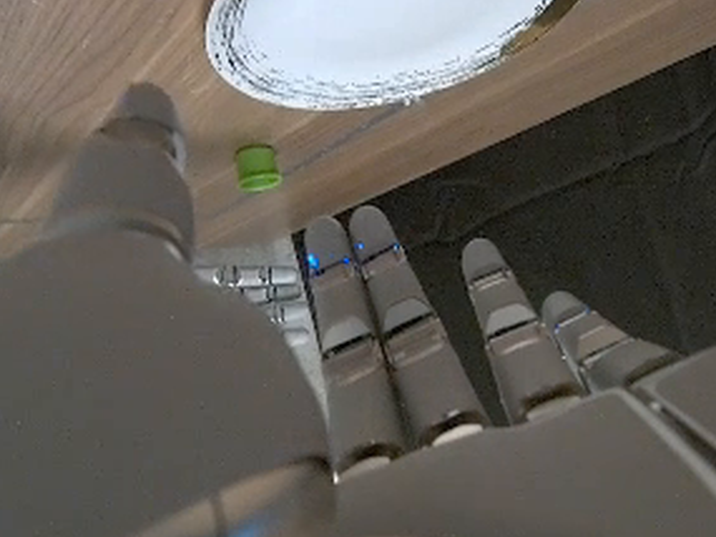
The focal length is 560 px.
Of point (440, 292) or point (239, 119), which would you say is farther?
point (440, 292)

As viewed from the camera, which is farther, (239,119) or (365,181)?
(365,181)

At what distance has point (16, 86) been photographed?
0.40 meters

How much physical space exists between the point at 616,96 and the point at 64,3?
58.5 cm

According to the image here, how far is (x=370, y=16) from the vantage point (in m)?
0.39

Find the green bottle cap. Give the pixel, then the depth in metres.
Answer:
(257, 161), 0.593 metres

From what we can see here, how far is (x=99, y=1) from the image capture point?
1.072 ft

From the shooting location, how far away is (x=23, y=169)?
21.08 inches

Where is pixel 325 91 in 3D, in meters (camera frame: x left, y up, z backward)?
(0.026, 0.136, -0.479)

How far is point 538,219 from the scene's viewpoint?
75.7 cm

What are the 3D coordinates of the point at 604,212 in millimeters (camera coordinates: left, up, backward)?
(-309, 64, -687)

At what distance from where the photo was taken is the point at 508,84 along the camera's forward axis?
0.57 meters

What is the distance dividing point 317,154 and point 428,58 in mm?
232

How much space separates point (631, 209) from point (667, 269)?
78 millimetres

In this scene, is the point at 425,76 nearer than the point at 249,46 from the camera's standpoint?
No

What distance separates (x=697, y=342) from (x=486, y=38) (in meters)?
0.41

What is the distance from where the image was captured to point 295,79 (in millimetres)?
451

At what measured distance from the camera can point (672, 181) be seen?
62.6cm
